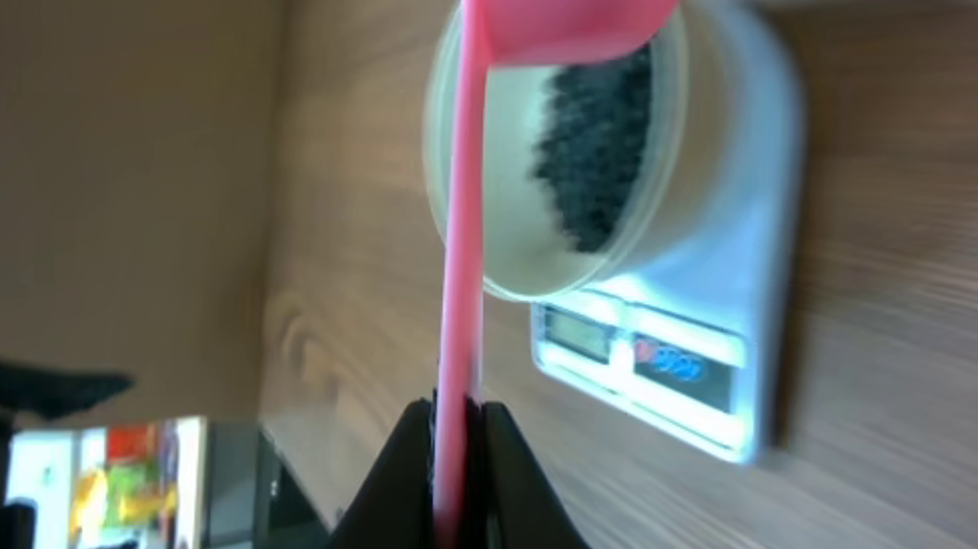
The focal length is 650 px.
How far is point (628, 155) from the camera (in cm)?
29.5
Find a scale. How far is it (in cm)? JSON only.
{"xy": [656, 339], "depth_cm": 32.4}
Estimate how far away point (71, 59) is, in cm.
86.5
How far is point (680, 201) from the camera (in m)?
0.26
